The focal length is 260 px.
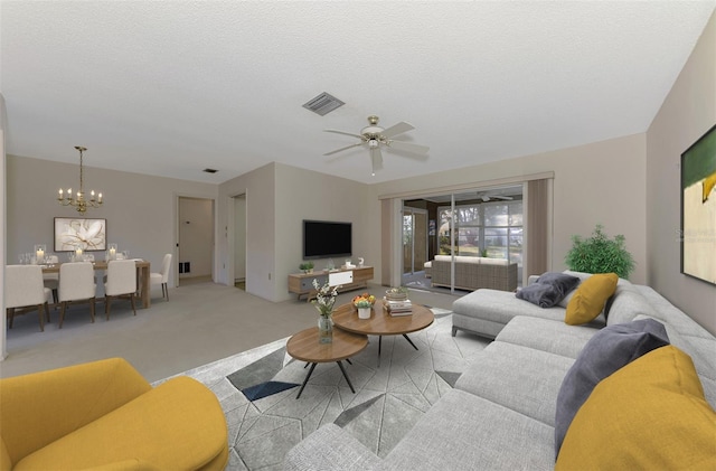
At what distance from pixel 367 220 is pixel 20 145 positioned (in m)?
6.03

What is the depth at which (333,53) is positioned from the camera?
74.3 inches

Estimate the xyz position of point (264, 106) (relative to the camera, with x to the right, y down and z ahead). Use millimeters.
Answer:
(-954, -1314, 2693)

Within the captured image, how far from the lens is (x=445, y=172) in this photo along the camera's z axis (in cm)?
529

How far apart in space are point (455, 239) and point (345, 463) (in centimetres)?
565

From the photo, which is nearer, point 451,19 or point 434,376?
point 451,19

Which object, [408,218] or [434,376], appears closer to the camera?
[434,376]

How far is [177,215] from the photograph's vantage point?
6.11m

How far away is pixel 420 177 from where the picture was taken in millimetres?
5672

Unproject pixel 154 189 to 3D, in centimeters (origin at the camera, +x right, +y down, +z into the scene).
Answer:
(-446, -101, 579)

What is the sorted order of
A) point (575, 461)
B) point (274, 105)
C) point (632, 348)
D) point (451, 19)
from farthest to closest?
point (274, 105), point (451, 19), point (632, 348), point (575, 461)

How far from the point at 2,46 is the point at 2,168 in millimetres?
1232

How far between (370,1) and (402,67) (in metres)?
0.64

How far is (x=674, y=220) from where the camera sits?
2.29 m

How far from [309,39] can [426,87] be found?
3.61ft

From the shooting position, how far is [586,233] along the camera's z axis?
151 inches

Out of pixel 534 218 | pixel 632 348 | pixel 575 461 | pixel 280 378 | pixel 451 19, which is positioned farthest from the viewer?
pixel 534 218

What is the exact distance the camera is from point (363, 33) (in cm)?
170

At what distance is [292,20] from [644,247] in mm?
4750

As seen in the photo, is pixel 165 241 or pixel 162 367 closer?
pixel 162 367

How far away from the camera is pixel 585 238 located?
3826mm

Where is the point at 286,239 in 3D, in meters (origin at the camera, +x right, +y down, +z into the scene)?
(-1.33, 0.08, 4.94)

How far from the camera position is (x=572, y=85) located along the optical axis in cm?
229
